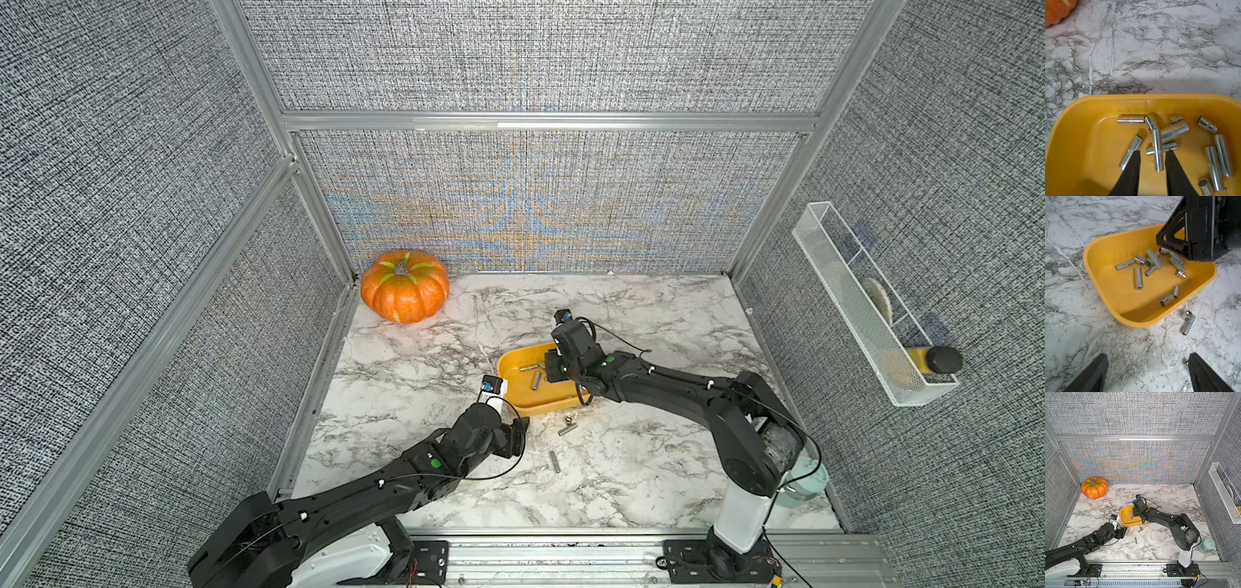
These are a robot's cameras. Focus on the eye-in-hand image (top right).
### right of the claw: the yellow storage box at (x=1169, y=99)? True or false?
True

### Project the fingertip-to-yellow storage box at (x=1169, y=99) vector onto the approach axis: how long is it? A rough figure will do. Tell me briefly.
Around 5 cm to go.

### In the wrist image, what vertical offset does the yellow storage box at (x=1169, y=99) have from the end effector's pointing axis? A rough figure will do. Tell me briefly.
Move 3 cm up.

